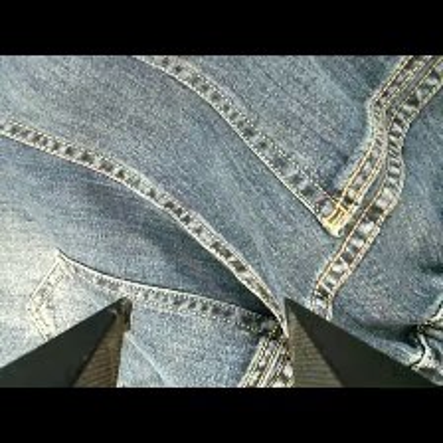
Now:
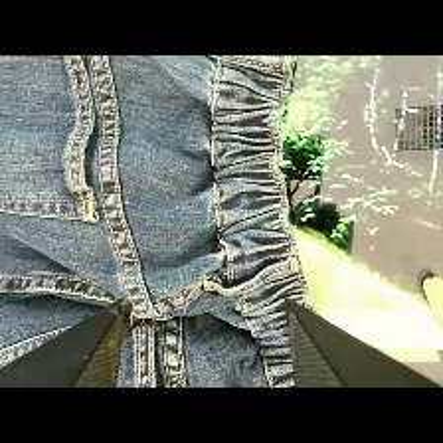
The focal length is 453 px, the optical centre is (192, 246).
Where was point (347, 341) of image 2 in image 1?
on the gripper
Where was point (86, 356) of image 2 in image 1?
on the gripper
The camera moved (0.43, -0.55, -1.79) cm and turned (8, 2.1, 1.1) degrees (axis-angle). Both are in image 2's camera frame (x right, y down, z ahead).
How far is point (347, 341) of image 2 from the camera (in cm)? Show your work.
Same point in image 1: it moves with the camera, so can't triangulate
Estimated depth ≈ 12.0 cm
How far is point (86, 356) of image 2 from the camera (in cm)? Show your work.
Same point in image 1: it moves with the camera, so can't triangulate
Estimated depth ≈ 12.2 cm
